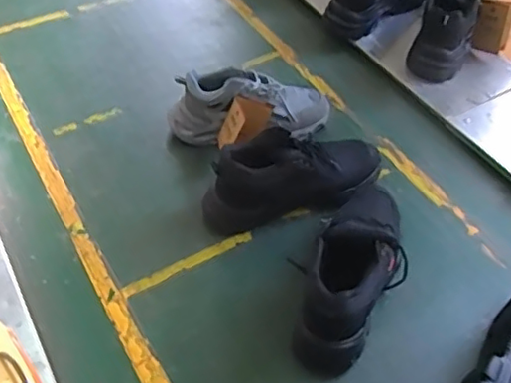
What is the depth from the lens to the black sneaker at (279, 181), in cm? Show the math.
Opposite edges: (202, 201), (379, 153)
True span across the line of sight ≈ 29.8 cm
Span in pixels = √((379 − 202)² + (201 − 153)²) = 183 px
Focal length ≈ 600 px
Distance from the camera = focal length × true span ÷ span in pixels = 600 × 29.8 ÷ 183 = 97.7 cm
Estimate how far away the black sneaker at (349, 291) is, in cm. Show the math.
Opposite edges: (395, 201), (301, 363)
True span across the line of sight ≈ 26.7 cm
Span in pixels = √((395 − 301)² + (363 − 201)²) = 187 px
Distance from the camera = focal length × true span ÷ span in pixels = 600 × 26.7 ÷ 187 = 85.7 cm
